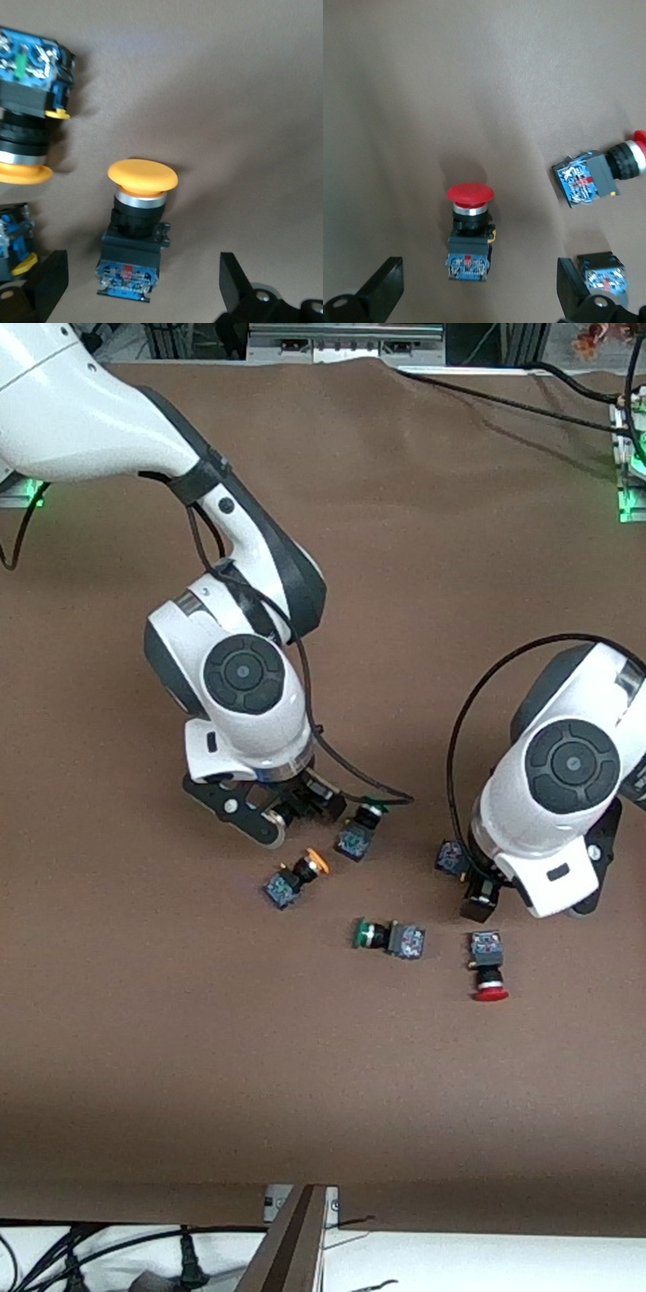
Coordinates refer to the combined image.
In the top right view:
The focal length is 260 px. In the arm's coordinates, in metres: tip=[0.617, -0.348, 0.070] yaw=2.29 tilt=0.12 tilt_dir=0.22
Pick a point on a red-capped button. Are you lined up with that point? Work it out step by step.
Red-capped button: at (469, 232)
Where the gripper would land: (489, 223)
Offset right in the image ≈ -0.015 m
Offset up in the image ≈ -0.003 m
Image right, in the arm's axes = (cos(yaw), sin(yaw)) = (cos(2.29), sin(2.29)) = (-0.659, 0.752)
Image up, in the arm's axes = (-sin(yaw), cos(yaw)) = (-0.752, -0.659)
Move = offset right × image right + offset up × image up = -0.015 × (-0.659, 0.752) + (-0.003) × (-0.752, -0.659) = (0.012, -0.009) m
New position = tip + move = (0.617, -0.348) + (0.012, -0.009) = (0.629, -0.357) m
Distance to move = √(0.012² + (-0.009)²) = 0.015 m
Lined up (within 0.02 m)? 0.015 < 0.02, so yes
